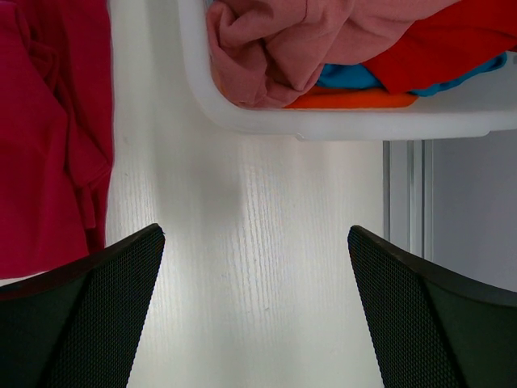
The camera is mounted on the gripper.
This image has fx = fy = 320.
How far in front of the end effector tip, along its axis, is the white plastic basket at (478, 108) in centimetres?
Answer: 10.3 cm
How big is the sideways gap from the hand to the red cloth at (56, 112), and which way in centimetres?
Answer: left: 13.7 cm
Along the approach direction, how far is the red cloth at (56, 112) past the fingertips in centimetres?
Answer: 9.7 cm
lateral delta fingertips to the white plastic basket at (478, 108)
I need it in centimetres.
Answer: right: 15.4 cm
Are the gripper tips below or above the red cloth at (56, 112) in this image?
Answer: below
